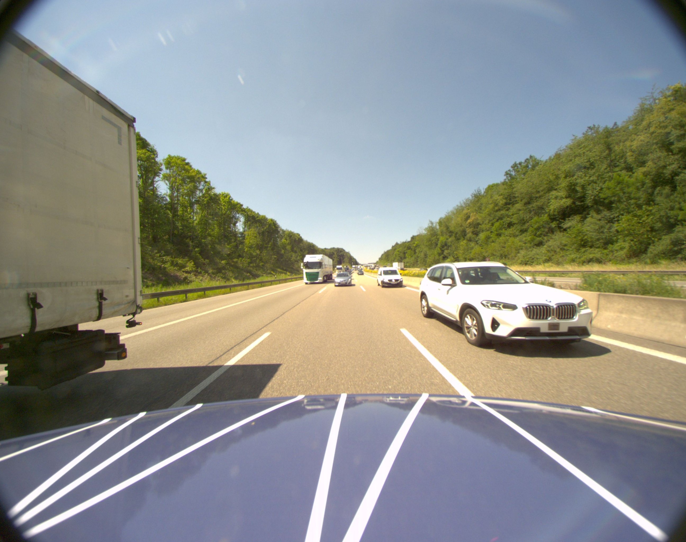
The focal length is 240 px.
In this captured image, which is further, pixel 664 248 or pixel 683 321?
pixel 664 248

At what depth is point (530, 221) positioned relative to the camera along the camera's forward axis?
54148mm

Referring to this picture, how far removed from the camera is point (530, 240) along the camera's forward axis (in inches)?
1825

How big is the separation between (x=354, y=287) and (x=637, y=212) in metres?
33.7

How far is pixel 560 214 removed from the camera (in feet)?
155

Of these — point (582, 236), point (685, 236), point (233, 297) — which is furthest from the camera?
point (582, 236)

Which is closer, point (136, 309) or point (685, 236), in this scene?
point (136, 309)

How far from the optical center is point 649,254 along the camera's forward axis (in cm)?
2658

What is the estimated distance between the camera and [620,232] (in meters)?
29.2

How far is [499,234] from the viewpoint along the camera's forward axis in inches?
2405

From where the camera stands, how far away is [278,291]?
21380 millimetres

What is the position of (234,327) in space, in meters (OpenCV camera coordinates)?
(-3.51, 1.71, 7.70)

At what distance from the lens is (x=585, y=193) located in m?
39.0

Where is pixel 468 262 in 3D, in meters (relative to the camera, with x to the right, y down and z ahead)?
(32.82, -2.82, 63.70)

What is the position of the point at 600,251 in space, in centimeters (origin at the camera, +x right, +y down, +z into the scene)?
(3497, -309, 3286)

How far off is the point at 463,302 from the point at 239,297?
1554cm

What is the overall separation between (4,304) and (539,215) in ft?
226

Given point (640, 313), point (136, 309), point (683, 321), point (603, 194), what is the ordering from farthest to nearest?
point (603, 194), point (640, 313), point (683, 321), point (136, 309)

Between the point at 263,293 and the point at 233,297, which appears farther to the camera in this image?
the point at 263,293

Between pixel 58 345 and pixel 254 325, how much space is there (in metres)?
4.93

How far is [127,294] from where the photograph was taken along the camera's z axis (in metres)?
3.43

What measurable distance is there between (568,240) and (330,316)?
43.2 meters

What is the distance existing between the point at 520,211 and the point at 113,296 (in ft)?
226
